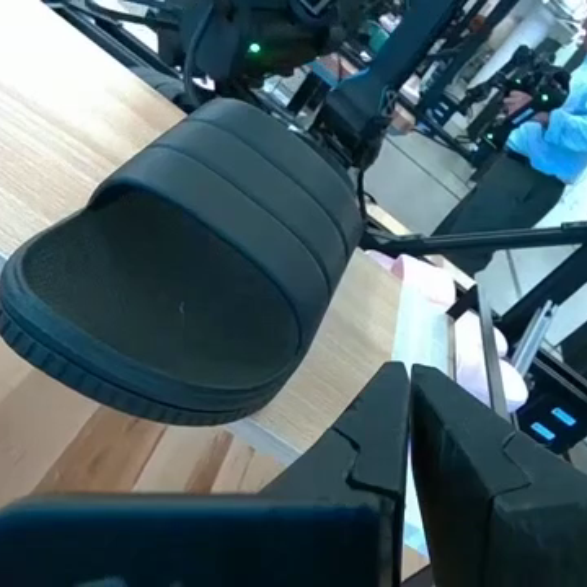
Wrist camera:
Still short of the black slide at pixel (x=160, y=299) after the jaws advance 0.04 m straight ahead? yes
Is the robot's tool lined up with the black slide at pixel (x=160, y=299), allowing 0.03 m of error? no
